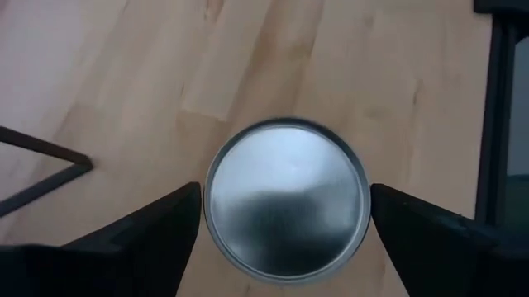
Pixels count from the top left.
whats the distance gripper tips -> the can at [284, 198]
Approximately 0.003 m
